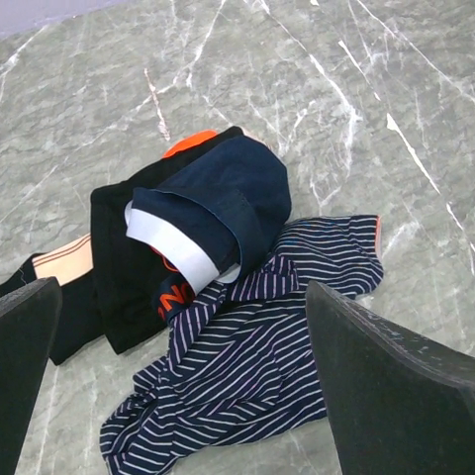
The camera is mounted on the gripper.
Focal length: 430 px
Prompt: Estimate the straight-line distance from the gripper tips to the striped cloth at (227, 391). [centimeters]
Response: 19.1

